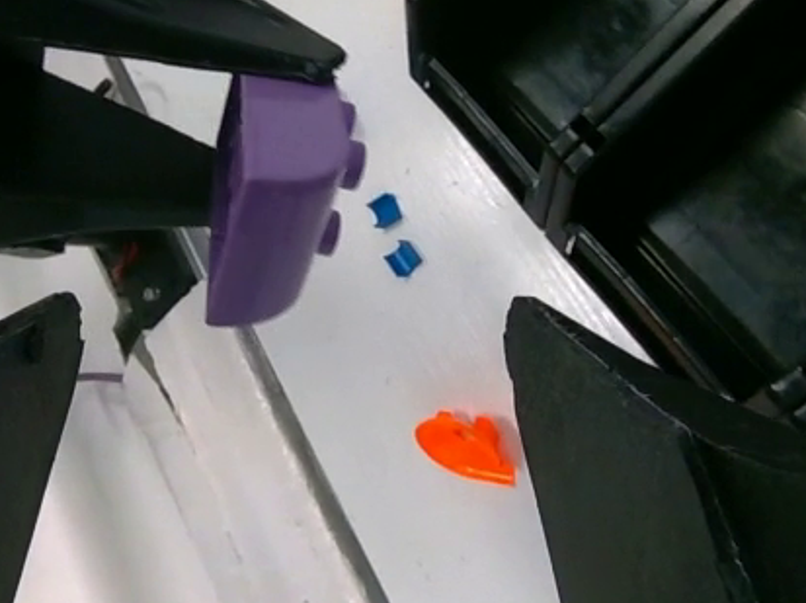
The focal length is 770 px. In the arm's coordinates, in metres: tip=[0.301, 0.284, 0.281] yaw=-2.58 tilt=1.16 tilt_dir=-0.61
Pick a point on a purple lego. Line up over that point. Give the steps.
Purple lego: at (287, 151)
Spot straight below the gripper: (677, 313)
Gap right in the picture ≈ 0.020 m (measured in the arm's xy plane; from this camera angle, the point appears left of the landing spot)
Gap up in the picture ≈ 0.025 m
Picture right, in the arm's axes = (cos(yaw), sin(yaw)) = (cos(-2.58), sin(-2.58)) = (-0.846, -0.533)
Picture up, in the arm's axes = (-sin(yaw), cos(yaw)) = (0.533, -0.846)
Move = gap right * picture right + gap up * picture up = 0.020 * (-0.846, -0.533) + 0.025 * (0.533, -0.846) = (-0.004, -0.032) m
Goal = tip + move = (0.301, 0.284) + (-0.004, -0.032) = (0.297, 0.252) m
Length of the move = sqrt((-0.004)^2 + (-0.032)^2) = 0.032 m
Lined up before the move (within 0.02 m)? 0.032 >= 0.02, so no
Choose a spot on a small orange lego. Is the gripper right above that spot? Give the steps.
Small orange lego: at (465, 447)
Spot straight below the gripper: (677, 313)
Gap right in the picture ≈ -0.120 m
Gap up in the picture ≈ -0.071 m
Picture right, in the arm's axes = (cos(yaw), sin(yaw)) = (cos(-2.58), sin(-2.58)) = (-0.846, -0.533)
Picture up, in the arm's axes = (-sin(yaw), cos(yaw)) = (0.533, -0.846)
Move = gap right * picture right + gap up * picture up = -0.120 * (-0.846, -0.533) + (-0.071) * (0.533, -0.846) = (0.064, 0.124) m
Goal = tip + move = (0.301, 0.284) + (0.064, 0.124) = (0.365, 0.408) m
Length of the move = sqrt(0.064^2 + 0.124^2) = 0.140 m
Lined up (within 0.02 m)? 0.140 >= 0.02, so no
